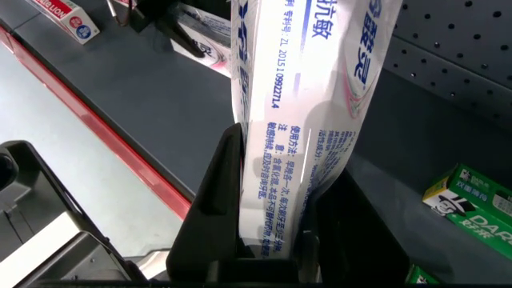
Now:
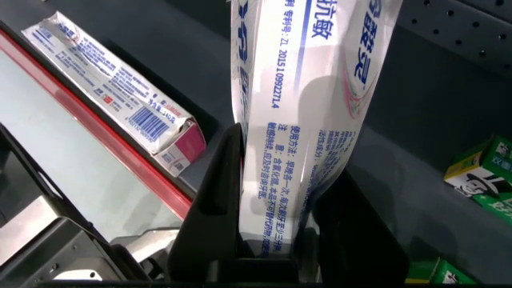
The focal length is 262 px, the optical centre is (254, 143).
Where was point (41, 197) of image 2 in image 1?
[65, 212]
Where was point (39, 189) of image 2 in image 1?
[64, 205]
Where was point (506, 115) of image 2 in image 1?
[474, 146]
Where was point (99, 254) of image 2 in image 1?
[115, 267]
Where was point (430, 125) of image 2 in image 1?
[410, 153]
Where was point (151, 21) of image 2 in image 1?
[172, 61]
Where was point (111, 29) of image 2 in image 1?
[138, 67]
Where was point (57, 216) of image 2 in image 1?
[79, 230]
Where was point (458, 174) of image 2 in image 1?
[432, 195]
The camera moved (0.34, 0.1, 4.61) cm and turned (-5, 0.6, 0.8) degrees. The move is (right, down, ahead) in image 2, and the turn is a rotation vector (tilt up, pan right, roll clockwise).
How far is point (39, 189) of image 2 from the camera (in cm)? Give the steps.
Match in image 1: (64, 205)
Lens distortion: small
Corrected for the turn = (64, 205) rotated by (5, -0.6, -0.8) degrees = (64, 184)
Shift in x = 64 - 39 = 25 px
Pixels from centre = 64 - 254 = -190 px
Depth = (focal length * move right - pixels from centre * move ahead) / shift = (262 * 0.34 - (-190) * 4.61) / 25 = (89.08 - (-875.9)) / 25 = 964.98 / 25 = 38.6 cm
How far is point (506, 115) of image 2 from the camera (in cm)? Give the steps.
Match in image 1: (474, 146)
Lens distortion: small
Corrected for the turn = (474, 146) rotated by (5, -0.6, -0.8) degrees = (470, 120)
Shift in x = 470 - 506 = -36 px
Pixels from centre = 470 - 254 = 216 px
Depth = (focal length * move right - pixels from centre * move ahead) / shift = (262 * 0.34 - 216 * 4.61) / (-36) = (89.08 - 995.76) / (-36) = -906.68 / (-36) = 25.2 cm
